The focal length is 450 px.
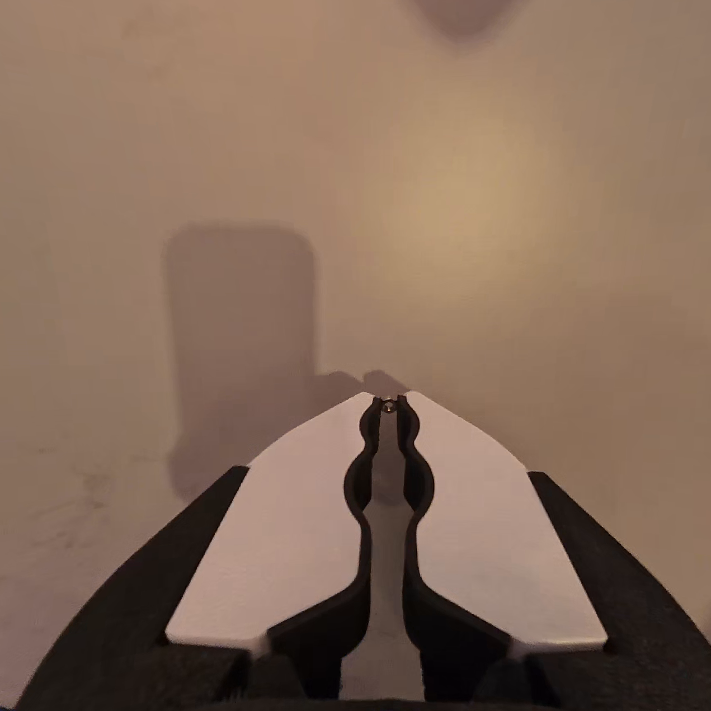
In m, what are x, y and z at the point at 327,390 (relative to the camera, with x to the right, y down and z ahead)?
(-0.009, 0.015, 0.168)

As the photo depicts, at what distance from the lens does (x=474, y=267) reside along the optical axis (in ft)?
0.516

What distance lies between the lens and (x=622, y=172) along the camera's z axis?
0.150 m

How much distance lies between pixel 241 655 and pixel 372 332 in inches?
4.64

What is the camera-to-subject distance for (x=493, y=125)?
14.9 centimetres

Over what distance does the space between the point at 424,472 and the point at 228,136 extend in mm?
119

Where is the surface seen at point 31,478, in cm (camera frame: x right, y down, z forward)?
(-12.2, 4.9, 17.7)

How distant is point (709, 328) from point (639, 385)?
0.031 m

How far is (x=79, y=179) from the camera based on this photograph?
156 mm

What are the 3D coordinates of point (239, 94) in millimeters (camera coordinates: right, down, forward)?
(-32, -73, 150)

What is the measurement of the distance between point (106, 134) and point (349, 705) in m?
0.165

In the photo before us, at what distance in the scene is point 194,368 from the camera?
167 mm

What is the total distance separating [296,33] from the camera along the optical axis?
0.481 feet

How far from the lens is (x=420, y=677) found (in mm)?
195

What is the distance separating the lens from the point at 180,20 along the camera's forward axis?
0.147 metres

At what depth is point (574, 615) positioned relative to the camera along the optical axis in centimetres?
5.9

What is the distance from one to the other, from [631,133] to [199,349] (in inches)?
6.22
